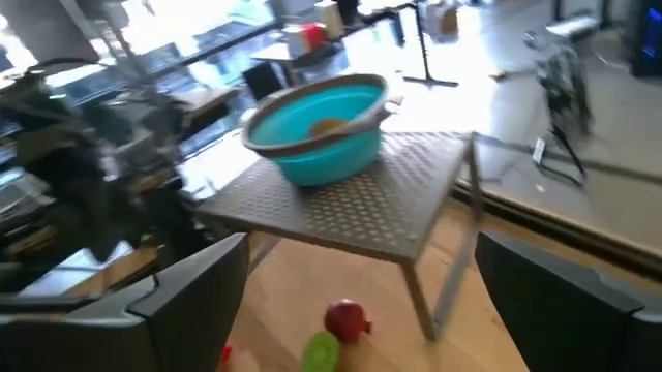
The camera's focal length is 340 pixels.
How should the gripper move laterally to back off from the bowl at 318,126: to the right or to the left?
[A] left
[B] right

B

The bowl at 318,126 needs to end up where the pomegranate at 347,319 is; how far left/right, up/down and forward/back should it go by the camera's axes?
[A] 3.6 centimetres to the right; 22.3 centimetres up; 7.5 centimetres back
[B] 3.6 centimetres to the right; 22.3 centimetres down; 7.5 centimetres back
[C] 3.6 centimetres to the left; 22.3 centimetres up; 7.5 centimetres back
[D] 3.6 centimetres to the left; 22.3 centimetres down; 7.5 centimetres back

B

